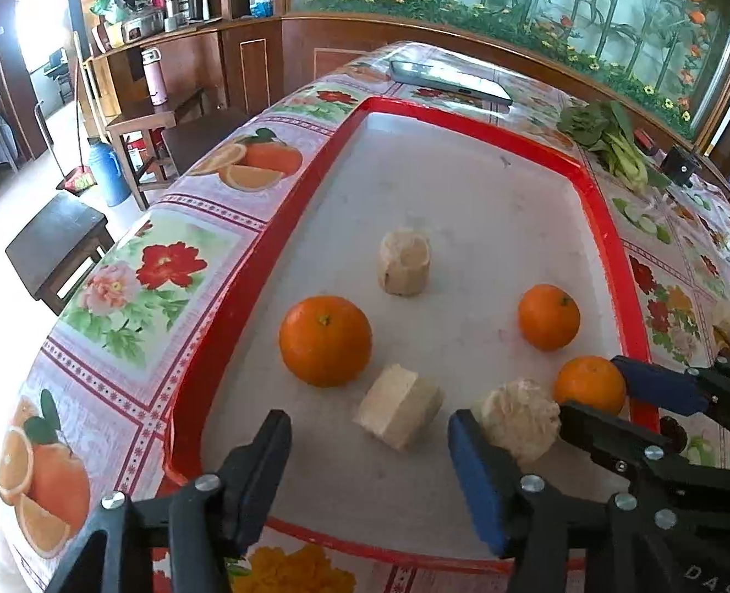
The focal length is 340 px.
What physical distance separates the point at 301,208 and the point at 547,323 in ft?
0.461

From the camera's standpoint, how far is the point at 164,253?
16.8cm

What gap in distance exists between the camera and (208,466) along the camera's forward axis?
10.9 centimetres

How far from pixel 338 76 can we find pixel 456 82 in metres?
0.155

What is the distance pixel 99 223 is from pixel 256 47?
3.089ft

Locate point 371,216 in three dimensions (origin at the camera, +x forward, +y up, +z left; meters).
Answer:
(0.202, 0.049, -0.004)

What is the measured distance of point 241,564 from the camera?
91mm

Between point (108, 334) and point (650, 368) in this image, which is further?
point (108, 334)

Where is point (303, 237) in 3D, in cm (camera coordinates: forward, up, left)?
(18.3, 3.3, 3.4)

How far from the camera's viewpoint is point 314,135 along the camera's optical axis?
9.98 inches

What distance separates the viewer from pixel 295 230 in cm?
17.8

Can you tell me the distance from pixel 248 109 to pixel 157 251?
1384mm

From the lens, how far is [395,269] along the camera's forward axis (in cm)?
15.5

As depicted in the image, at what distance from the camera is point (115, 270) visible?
157 millimetres

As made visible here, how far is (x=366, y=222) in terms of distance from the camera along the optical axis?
19.8cm

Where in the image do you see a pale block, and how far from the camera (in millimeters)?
(399, 413), 110 millimeters

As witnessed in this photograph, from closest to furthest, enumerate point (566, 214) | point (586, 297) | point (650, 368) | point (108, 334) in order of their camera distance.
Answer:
point (650, 368)
point (108, 334)
point (586, 297)
point (566, 214)

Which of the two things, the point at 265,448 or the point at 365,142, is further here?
the point at 365,142
